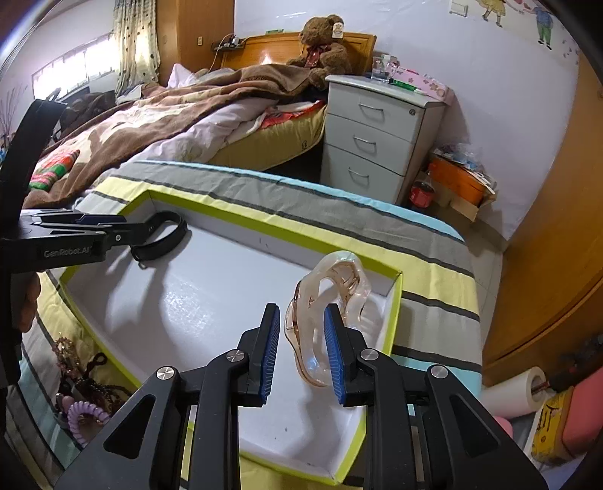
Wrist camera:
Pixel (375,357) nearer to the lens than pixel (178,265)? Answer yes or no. Yes
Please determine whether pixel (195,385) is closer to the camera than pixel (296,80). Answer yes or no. Yes
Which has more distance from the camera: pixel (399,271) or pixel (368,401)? Pixel (399,271)
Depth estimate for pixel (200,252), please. Approximately 20.0 centimetres
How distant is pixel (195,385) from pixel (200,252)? Approximately 15.4 centimetres
